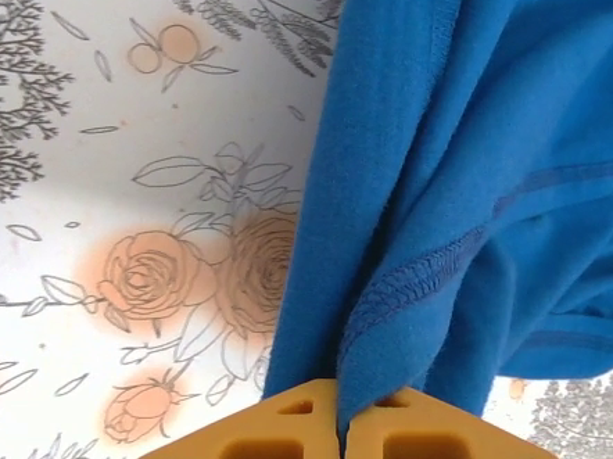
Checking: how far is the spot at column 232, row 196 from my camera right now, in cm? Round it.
The spot at column 232, row 196 sits about 17 centimetres away.

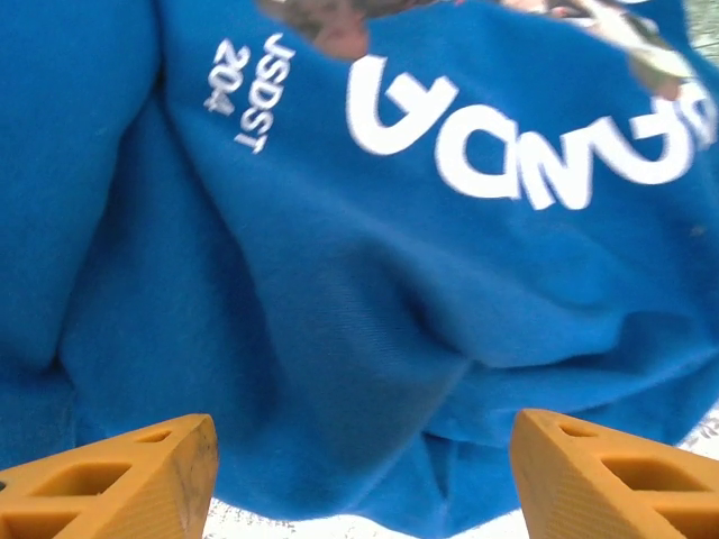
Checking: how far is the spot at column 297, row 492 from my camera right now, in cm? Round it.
The spot at column 297, row 492 sits about 12 centimetres away.

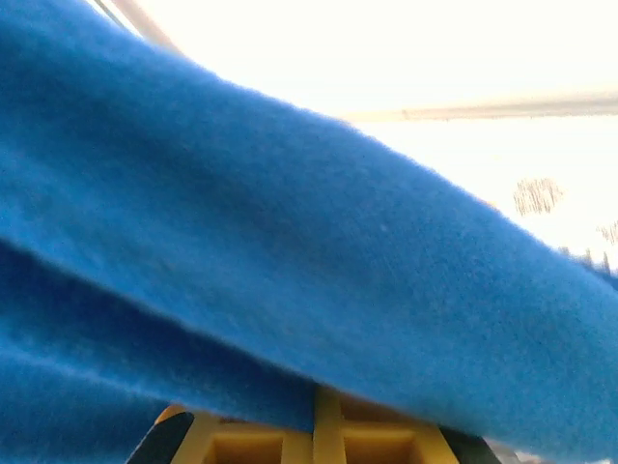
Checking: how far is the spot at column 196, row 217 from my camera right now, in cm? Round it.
The spot at column 196, row 217 sits about 6 centimetres away.

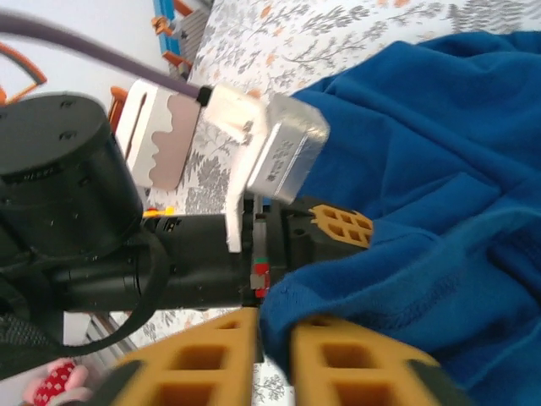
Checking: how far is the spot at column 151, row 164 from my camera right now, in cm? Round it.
The spot at column 151, row 164 sits about 54 centimetres away.

